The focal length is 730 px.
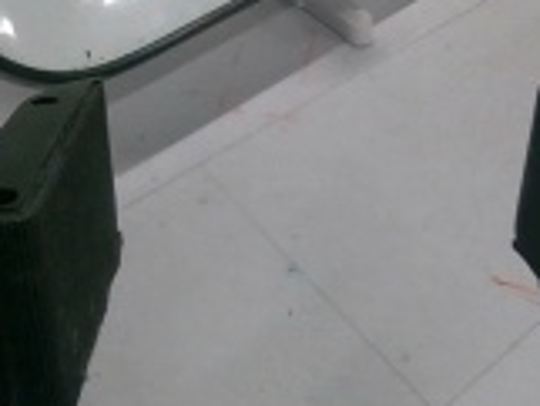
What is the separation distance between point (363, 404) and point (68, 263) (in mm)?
100

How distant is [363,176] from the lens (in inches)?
8.20

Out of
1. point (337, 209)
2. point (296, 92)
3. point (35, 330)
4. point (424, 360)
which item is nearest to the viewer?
point (35, 330)

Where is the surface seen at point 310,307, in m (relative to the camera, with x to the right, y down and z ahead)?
(0.010, 0.026, 0.182)

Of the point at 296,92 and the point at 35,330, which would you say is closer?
the point at 35,330

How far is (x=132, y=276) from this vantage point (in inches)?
7.33

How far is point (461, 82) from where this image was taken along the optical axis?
23.3cm

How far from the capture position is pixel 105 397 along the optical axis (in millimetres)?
166

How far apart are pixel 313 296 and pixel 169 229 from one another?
4.3 centimetres

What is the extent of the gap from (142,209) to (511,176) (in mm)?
106

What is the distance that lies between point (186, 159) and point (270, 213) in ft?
0.10

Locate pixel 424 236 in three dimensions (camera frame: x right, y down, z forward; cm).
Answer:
(4.2, 0.9, 19.6)

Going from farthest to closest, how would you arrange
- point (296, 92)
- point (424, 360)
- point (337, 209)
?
point (296, 92)
point (337, 209)
point (424, 360)

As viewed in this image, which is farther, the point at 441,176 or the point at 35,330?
the point at 441,176

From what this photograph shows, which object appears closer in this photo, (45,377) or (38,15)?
(45,377)

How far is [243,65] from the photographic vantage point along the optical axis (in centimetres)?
23.4

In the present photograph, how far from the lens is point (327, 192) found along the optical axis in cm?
20.4

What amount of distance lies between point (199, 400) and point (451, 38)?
0.15m

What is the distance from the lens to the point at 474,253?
0.19 metres

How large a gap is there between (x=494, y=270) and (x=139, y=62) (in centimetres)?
10.8

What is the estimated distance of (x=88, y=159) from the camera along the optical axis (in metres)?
0.10

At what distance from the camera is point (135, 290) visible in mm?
183

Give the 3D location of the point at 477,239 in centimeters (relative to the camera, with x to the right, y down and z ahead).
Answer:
(5.6, 1.0, 19.6)
